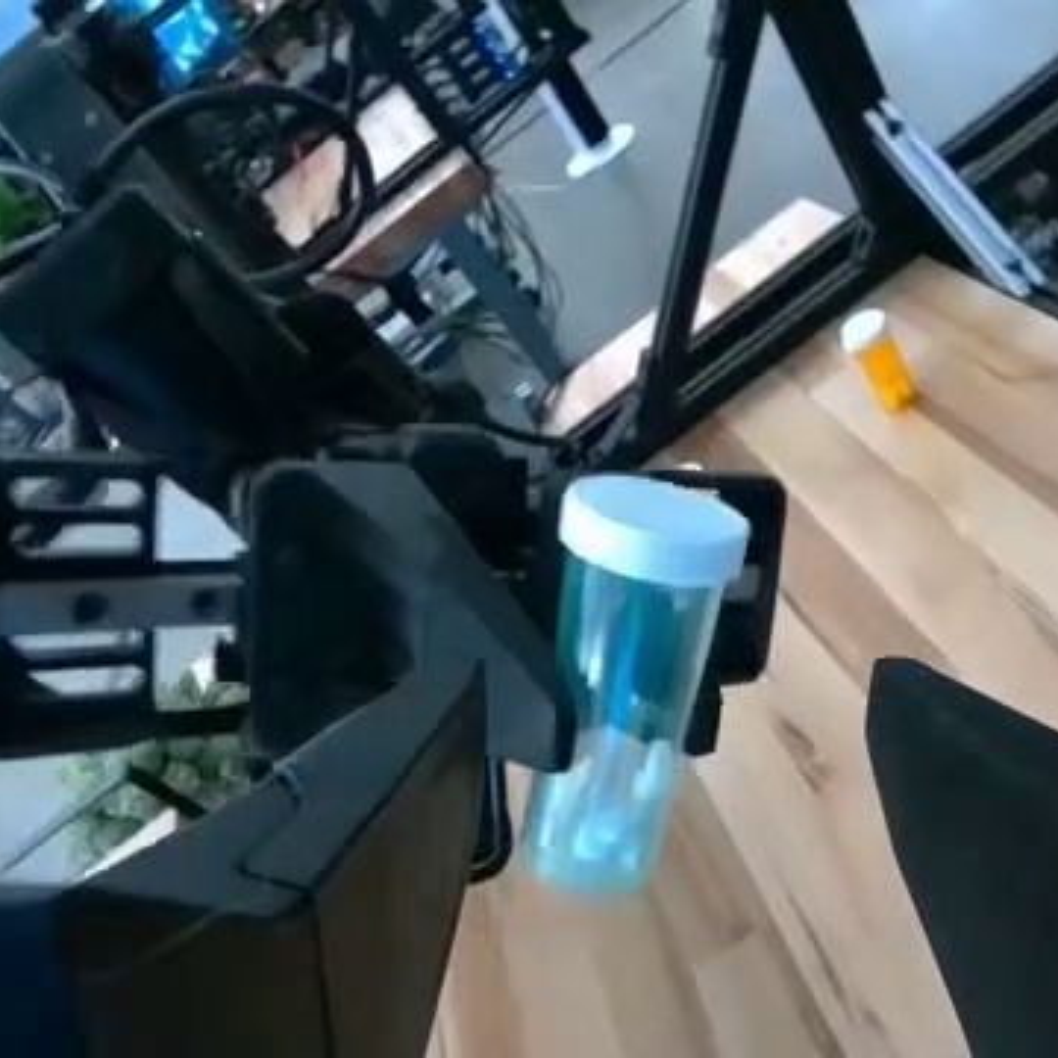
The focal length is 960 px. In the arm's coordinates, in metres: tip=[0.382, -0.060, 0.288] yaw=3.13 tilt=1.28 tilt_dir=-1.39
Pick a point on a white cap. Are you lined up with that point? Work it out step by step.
White cap: at (648, 536)
Going straight down, the gripper lands: below the picture
Offset right in the picture: about -0.001 m
Offset up in the picture: about 0.024 m
Picture right, in the arm's axes = (cos(yaw), sin(yaw)) = (cos(3.13), sin(3.13)) = (-1.000, 0.012)
Picture up, in the arm's axes = (-sin(yaw), cos(yaw)) = (-0.012, -1.000)
Move = offset right * picture right + offset up * picture up = -0.001 * (-1.000, 0.012) + 0.024 * (-0.012, -1.000) = (0.001, -0.024) m
Target = tip + move = (0.382, -0.060) + (0.001, -0.024) = (0.383, -0.084) m
Distance to move = sqrt(0.001^2 + (-0.024)^2) = 0.024 m
Lined up (within 0.02 m)? 0.024 >= 0.02, so no
